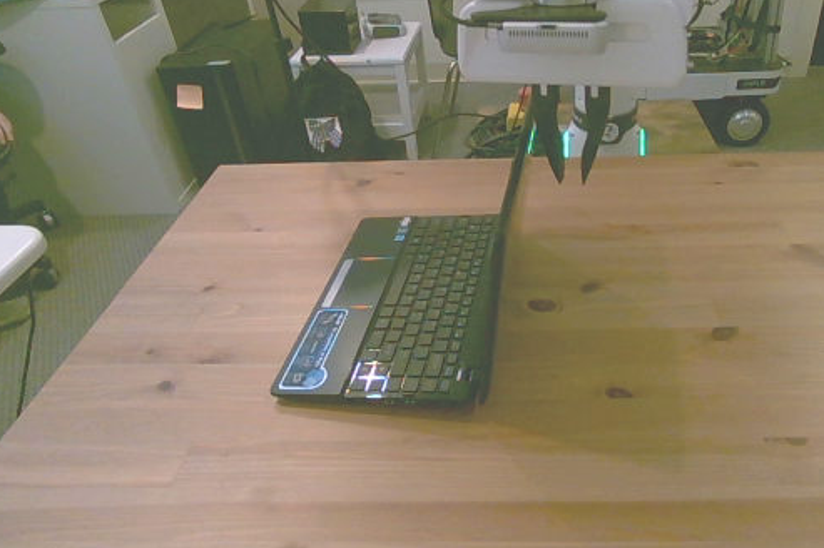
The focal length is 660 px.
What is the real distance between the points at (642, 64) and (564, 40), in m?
0.069
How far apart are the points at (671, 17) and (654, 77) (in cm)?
5.0
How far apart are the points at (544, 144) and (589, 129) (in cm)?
4.6
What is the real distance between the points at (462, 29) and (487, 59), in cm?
3.4
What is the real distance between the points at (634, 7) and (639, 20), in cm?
1.2
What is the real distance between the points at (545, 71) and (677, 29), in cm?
11.5
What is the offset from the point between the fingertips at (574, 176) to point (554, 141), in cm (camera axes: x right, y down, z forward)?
-2.1, -3.1, -2.3
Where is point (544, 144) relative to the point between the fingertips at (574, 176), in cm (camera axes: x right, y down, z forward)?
-3.0, -2.9, -1.9
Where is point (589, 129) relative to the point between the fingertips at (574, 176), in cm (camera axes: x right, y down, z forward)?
1.0, -4.0, -3.9
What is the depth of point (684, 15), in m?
0.527
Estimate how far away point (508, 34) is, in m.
0.567
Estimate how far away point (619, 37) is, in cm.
53.8
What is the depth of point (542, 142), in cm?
61.0
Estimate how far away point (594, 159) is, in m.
0.602
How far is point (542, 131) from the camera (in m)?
0.604
